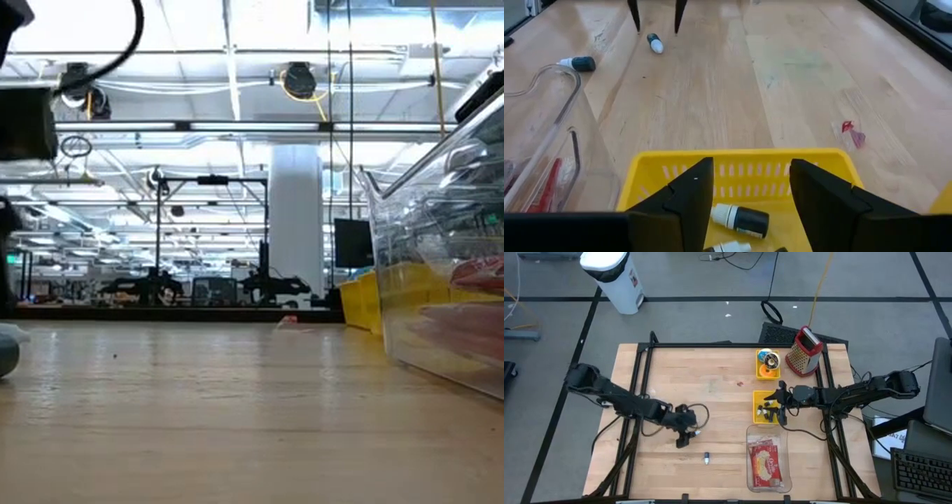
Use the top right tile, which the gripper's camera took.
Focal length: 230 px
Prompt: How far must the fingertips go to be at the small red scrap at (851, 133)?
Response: 19.3 centimeters

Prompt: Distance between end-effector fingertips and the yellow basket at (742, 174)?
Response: 7.0 centimeters

